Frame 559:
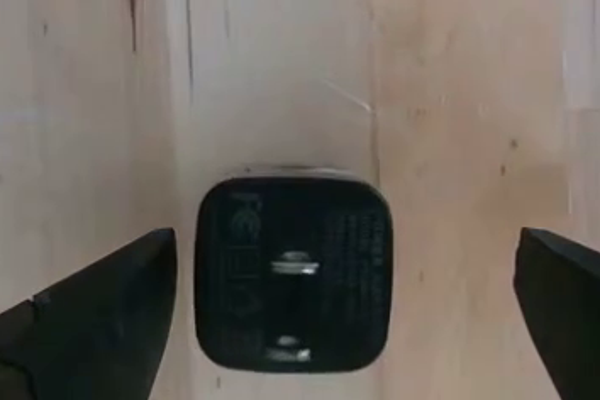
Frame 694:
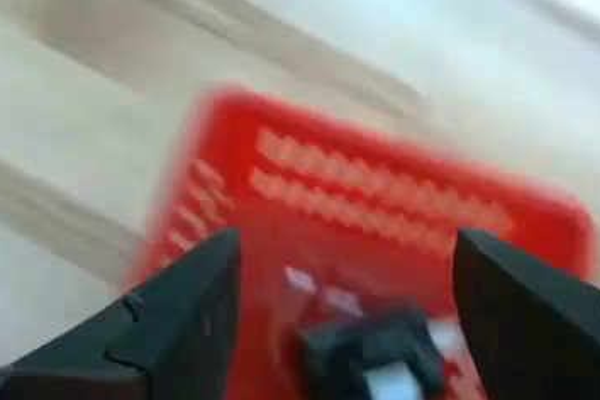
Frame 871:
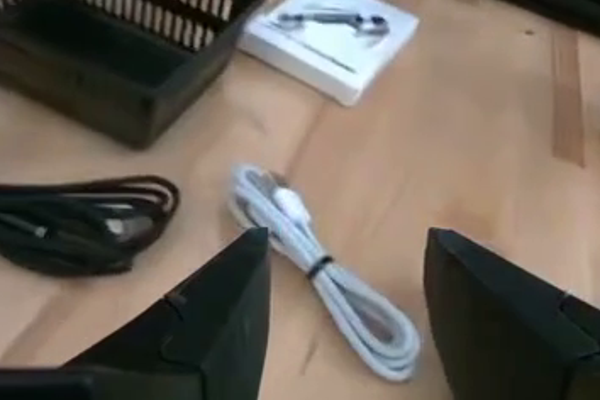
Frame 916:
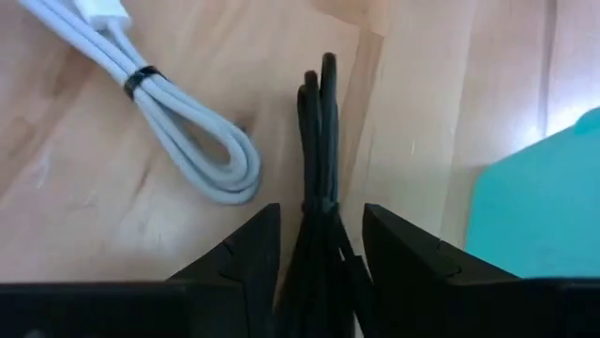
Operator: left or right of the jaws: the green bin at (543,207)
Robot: right
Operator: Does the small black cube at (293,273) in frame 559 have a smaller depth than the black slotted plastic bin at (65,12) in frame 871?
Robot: Yes.
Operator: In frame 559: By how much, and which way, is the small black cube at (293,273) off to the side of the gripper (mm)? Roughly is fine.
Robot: left 12
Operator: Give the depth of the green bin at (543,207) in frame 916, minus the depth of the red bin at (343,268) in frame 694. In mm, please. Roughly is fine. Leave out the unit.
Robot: -95
